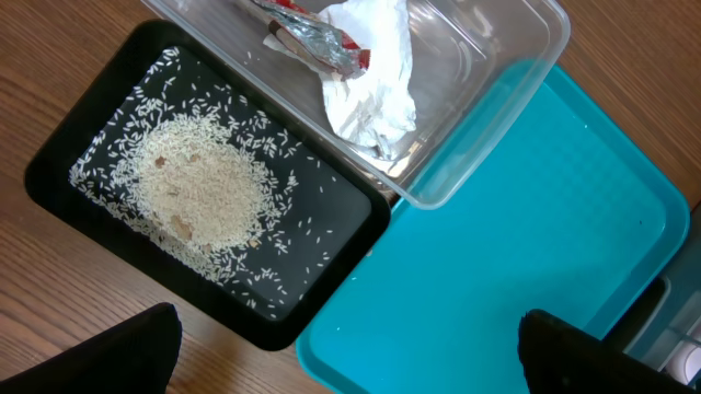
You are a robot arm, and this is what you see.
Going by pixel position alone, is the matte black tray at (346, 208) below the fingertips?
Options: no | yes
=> no
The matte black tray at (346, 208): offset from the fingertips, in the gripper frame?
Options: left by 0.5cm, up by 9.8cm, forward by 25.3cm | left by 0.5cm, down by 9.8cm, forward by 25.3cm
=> left by 0.5cm, down by 9.8cm, forward by 25.3cm
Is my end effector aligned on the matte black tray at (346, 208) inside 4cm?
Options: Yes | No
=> No
